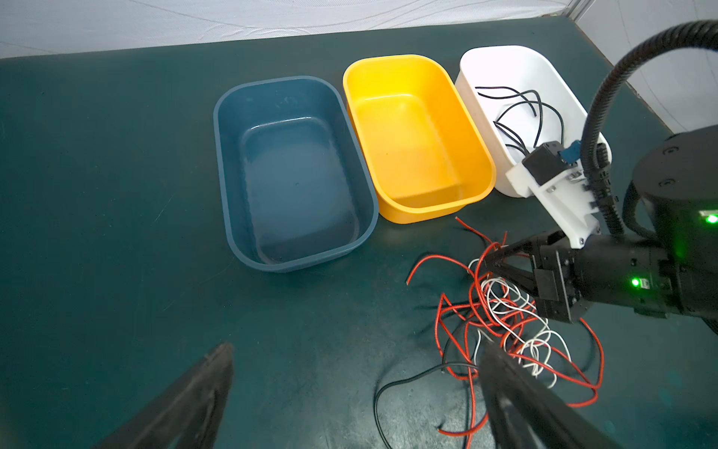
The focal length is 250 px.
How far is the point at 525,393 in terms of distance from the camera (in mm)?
72

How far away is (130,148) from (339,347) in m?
0.389

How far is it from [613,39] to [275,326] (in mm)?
894

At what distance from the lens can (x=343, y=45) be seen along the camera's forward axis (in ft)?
1.603

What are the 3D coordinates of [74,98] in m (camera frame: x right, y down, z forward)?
(-0.431, -0.169, 0.385)

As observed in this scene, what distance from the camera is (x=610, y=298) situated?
0.201m

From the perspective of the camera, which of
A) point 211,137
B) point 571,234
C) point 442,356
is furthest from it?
point 211,137

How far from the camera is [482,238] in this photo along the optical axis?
353mm

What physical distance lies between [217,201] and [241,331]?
0.162m

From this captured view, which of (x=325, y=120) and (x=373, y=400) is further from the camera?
(x=325, y=120)

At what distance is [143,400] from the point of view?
0.823ft

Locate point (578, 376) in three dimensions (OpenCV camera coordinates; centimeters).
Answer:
(26.4, 17.7, 29.4)

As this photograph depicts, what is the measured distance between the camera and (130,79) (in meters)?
0.408

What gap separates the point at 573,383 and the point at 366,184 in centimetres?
32.4

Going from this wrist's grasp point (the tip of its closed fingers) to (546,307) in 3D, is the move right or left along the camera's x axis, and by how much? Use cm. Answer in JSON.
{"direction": "right", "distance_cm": 17.5}

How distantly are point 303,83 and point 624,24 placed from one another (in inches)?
28.76

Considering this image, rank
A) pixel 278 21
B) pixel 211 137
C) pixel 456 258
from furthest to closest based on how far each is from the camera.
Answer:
pixel 278 21 > pixel 211 137 > pixel 456 258

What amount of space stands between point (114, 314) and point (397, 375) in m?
0.320

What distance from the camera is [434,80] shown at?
0.398 m

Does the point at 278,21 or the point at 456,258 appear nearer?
the point at 456,258

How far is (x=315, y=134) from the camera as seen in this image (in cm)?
38.9

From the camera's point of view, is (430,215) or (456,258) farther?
(456,258)

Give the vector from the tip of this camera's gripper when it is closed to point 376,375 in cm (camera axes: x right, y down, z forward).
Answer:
(2.6, 11.3, 18.3)

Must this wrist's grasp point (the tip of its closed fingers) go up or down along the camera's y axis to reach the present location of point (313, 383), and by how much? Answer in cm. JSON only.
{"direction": "down", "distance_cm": 11.7}

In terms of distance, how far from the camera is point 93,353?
26.2 cm

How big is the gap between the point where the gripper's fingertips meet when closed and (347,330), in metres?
0.211

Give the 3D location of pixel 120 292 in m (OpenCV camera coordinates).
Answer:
(-0.267, 0.082, 0.287)
